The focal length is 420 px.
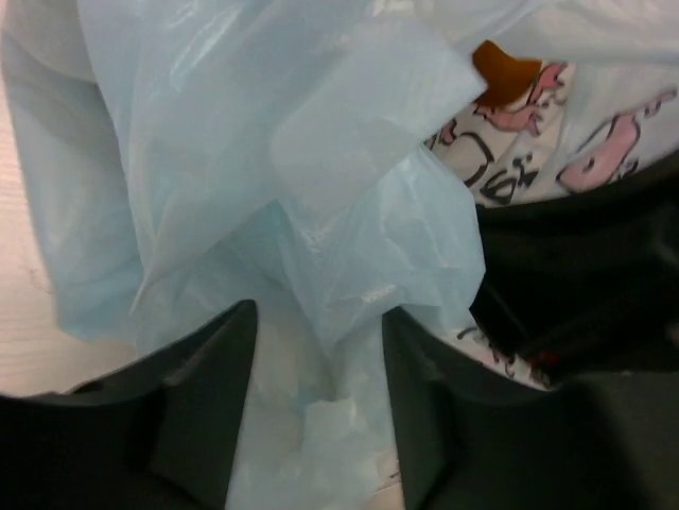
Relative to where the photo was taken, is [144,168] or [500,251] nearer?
[144,168]

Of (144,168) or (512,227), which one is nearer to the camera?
(144,168)

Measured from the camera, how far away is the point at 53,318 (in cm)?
18.4

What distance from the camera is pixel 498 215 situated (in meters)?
0.184

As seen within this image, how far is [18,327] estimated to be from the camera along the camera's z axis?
0.583 ft

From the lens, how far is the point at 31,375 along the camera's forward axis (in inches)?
7.08

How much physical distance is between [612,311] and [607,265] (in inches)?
0.65

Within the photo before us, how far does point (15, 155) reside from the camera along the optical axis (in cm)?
17.6

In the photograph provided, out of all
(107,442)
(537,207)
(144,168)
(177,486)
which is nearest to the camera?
(107,442)

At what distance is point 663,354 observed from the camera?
0.125 m

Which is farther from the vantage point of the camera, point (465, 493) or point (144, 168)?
point (144, 168)

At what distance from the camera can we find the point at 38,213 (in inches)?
6.94

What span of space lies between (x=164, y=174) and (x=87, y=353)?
0.113 metres

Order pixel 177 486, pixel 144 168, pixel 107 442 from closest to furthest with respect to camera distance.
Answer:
pixel 107 442 < pixel 177 486 < pixel 144 168

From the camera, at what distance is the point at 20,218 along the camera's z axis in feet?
0.579

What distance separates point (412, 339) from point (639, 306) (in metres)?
0.076

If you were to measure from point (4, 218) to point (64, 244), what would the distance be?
2.5 centimetres

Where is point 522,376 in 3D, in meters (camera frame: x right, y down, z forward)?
(0.084, 0.056, 0.188)

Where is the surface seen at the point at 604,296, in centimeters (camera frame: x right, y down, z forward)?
(8.7, 1.4, 13.5)

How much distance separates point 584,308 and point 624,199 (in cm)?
4.3

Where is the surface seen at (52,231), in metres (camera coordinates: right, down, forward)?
(-0.128, -0.011, 0.179)

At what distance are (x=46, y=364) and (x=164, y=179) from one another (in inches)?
4.63

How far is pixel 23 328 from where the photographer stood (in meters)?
0.179
